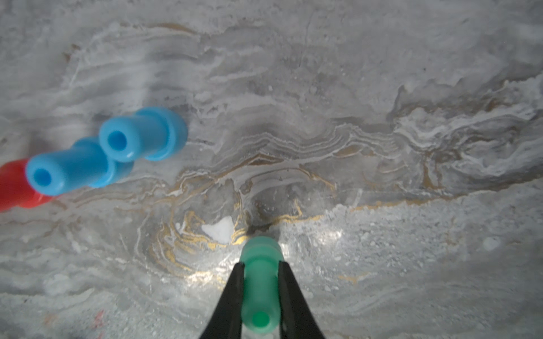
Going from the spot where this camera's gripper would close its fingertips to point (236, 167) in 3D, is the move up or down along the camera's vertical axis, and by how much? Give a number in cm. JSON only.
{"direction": "up", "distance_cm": 5.0}

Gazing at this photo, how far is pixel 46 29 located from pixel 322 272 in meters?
0.210

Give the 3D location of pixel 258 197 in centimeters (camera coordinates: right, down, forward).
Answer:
(-0.3, 1.9, 12.0)

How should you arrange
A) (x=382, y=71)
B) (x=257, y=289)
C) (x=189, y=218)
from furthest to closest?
(x=189, y=218)
(x=382, y=71)
(x=257, y=289)

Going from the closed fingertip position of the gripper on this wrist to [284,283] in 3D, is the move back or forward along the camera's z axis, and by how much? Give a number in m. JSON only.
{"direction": "back", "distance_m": 0.018}

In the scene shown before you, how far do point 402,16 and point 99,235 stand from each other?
21.7 cm

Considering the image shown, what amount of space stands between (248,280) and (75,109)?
0.431 ft

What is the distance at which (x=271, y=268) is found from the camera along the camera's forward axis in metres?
0.090

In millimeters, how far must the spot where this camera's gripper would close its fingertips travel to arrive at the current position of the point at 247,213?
37

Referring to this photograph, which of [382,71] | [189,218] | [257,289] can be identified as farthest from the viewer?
[189,218]

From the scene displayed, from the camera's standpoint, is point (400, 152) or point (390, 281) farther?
point (390, 281)

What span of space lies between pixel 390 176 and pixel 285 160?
0.211 ft

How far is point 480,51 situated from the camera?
9.9 cm

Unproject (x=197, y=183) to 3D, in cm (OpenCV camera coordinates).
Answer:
(-4.1, 1.0, 11.9)

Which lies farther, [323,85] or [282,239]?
[282,239]

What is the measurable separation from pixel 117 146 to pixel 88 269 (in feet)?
0.383

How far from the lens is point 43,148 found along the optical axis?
11.6 cm

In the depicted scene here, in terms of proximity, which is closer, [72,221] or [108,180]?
[108,180]

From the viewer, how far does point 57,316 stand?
0.146 metres

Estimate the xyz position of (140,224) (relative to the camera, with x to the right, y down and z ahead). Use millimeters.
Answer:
(-81, 36, 126)

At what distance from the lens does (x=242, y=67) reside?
0.103 metres

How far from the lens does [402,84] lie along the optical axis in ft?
0.339

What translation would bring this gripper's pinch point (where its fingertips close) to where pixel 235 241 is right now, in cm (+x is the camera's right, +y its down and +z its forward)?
(-2.0, -0.4, 3.2)

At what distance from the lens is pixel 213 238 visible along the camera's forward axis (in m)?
0.127

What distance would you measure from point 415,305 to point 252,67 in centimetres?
18.8

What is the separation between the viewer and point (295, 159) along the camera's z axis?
11.4 centimetres

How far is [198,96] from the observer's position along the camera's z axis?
10.7 cm
